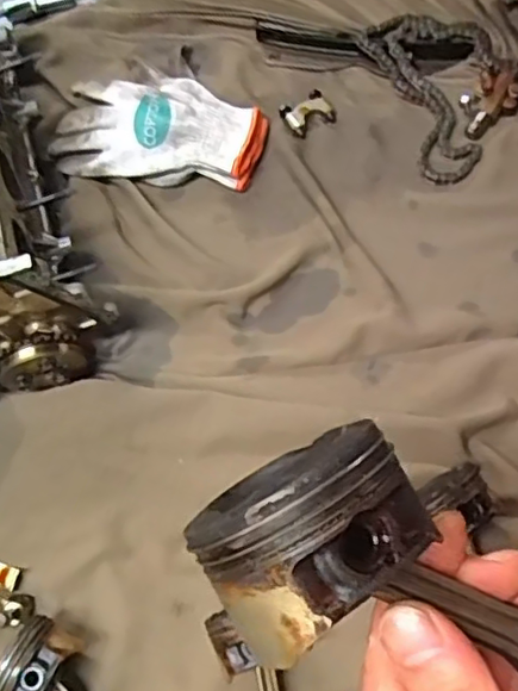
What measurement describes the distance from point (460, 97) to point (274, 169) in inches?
7.81

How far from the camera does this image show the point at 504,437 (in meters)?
0.579

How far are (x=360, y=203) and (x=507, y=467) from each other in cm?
27.2

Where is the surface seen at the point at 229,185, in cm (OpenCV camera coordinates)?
(-2.9, -15.5, 68.4)

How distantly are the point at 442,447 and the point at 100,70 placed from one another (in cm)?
50.1

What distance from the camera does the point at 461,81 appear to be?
70.3 centimetres

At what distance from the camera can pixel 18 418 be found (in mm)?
602

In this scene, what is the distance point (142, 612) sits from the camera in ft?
1.778

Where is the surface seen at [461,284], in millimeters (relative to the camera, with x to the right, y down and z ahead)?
(181, -55, 636)

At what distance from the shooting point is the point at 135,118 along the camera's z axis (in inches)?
26.71

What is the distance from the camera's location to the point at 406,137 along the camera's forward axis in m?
0.690

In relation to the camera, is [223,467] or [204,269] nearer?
[223,467]

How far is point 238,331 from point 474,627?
16.89 inches

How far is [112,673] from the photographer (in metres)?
0.528

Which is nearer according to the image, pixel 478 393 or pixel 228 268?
pixel 478 393

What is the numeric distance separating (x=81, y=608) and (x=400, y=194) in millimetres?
459

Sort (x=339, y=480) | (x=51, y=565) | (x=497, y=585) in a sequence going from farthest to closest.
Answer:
(x=51, y=565) → (x=497, y=585) → (x=339, y=480)

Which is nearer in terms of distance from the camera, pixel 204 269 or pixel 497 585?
pixel 497 585

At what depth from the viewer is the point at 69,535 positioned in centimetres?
55.7

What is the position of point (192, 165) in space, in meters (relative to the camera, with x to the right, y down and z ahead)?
(-0.064, -0.171, 0.669)

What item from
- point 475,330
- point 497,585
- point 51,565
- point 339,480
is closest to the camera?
point 339,480

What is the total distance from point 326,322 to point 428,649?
0.435 metres

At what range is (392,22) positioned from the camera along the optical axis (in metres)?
0.706
